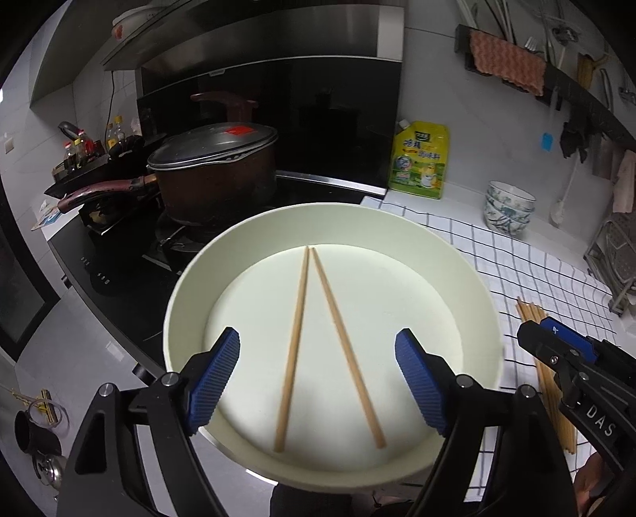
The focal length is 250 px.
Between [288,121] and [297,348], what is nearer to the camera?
[297,348]

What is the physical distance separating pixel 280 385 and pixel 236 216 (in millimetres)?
213

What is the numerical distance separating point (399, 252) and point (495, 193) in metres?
0.290

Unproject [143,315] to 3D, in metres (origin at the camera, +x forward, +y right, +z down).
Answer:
(0.256, -0.229, 0.064)

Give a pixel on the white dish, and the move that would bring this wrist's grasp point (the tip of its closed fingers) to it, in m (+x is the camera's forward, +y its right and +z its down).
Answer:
(469, 278), offset (0.087, 0.157, -0.022)

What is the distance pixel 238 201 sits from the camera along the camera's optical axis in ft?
0.951

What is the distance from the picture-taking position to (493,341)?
0.162 metres

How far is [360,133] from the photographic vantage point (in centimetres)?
44.5

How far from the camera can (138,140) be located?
1.068 feet

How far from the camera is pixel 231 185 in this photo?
0.884 feet

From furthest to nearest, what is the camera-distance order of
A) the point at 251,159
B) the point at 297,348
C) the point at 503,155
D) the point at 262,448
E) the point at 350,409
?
the point at 503,155
the point at 251,159
the point at 297,348
the point at 350,409
the point at 262,448

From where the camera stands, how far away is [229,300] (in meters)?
0.250

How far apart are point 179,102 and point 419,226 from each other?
0.740 meters

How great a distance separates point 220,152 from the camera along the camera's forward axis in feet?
0.774

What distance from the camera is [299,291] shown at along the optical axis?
10.29 inches

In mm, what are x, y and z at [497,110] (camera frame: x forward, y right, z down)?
(340, 396, -345)

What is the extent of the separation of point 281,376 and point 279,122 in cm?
52.3

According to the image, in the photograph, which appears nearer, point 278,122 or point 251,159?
point 251,159
